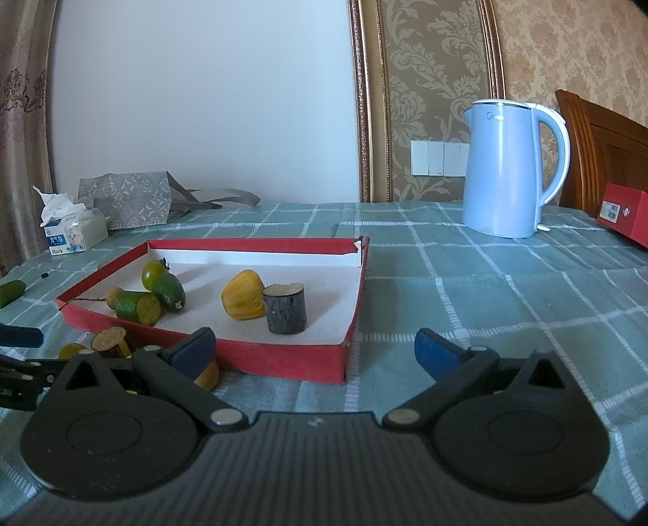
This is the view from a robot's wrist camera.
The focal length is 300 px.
Let me know the depth of the spot at pixel (416, 119). Give it in inches. A rough figure will do.
=> The spot at pixel (416, 119) sits about 26 inches away.
what is distance of the spot at pixel (230, 388) to the camera
Give it in inches. A rough figure will do.
=> 7 inches.
Find the depth of the spot at pixel (245, 52). Give it in inches. A rough figure will do.
=> 28 inches, roughly.
Find the depth of the spot at pixel (450, 359). Give it in inches. A rough figure will do.
=> Somewhere near 4 inches.
Depth to the spot at pixel (174, 249), please. Give it in inches. A rough figure will do.
=> About 16 inches.
depth check: the spot at pixel (158, 363) vs the spot at pixel (284, 308), which is farther
=> the spot at pixel (284, 308)
